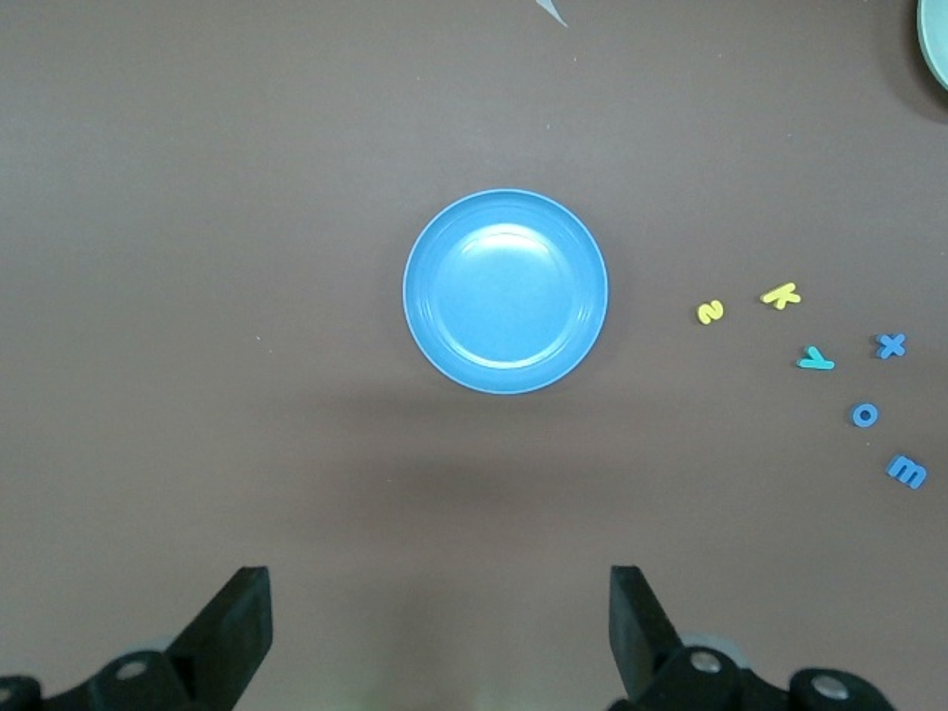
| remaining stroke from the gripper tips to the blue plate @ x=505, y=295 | 415 millimetres |
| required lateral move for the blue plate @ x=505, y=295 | right |
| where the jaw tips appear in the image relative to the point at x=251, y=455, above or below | below |
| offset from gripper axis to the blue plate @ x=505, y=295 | right by 36 millimetres, up by 92 millimetres |
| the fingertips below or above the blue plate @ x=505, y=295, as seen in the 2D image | below |
